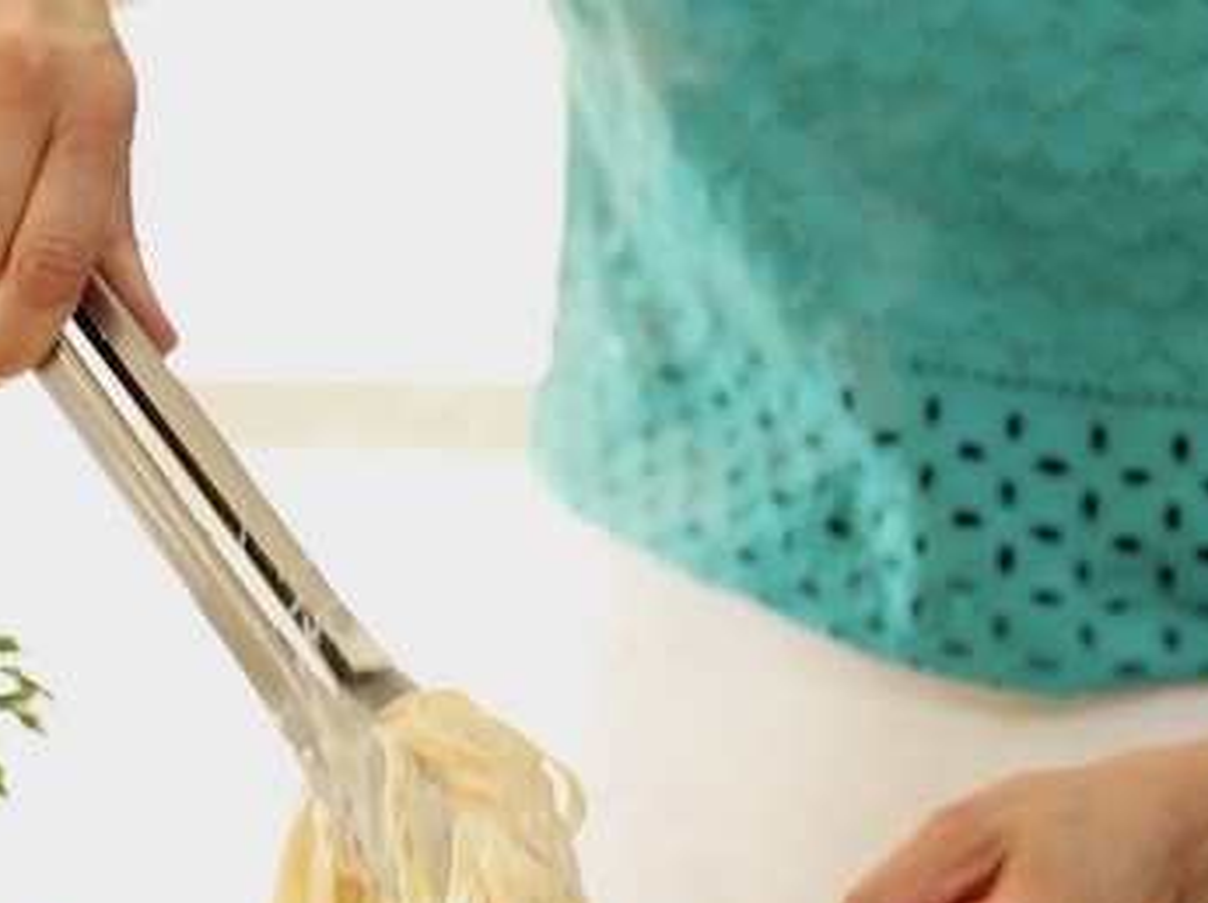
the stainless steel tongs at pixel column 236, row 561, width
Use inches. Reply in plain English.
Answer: From the image, the width of the stainless steel tongs at pixel column 236, row 561 is estimated at 1.3 in.
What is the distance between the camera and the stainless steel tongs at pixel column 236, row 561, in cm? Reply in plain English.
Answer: The depth of the stainless steel tongs at pixel column 236, row 561 is 162.0 cm.
